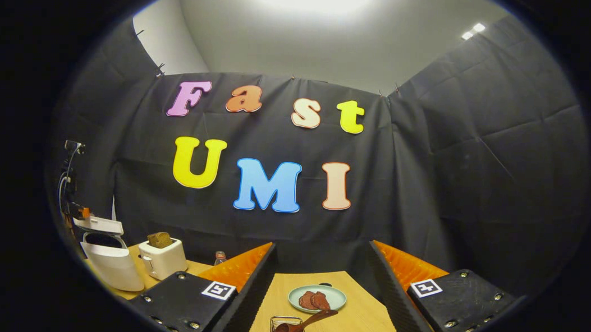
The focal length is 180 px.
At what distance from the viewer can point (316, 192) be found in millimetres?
1003

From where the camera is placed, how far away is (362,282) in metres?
0.75

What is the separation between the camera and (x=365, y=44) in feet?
5.87

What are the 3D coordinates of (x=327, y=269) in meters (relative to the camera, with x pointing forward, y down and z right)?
(0.866, 0.677, 0.162)

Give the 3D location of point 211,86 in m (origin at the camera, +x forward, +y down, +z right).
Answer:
(1.072, -0.641, -0.622)

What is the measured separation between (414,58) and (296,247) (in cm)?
298.1

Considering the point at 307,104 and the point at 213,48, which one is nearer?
the point at 307,104

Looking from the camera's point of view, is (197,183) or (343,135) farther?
(343,135)

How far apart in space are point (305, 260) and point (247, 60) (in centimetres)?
318.6

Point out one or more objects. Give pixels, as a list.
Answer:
- rice cooker [108,255]

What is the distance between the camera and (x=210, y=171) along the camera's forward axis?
94.2cm

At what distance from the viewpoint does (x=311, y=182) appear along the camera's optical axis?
101.8cm

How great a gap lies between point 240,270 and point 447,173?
0.90 meters

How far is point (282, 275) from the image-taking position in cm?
70.9

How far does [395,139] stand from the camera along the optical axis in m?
1.03

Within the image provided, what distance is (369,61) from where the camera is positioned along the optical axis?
213.2 centimetres

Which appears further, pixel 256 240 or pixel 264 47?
pixel 264 47

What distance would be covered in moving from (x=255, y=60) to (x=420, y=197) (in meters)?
3.09
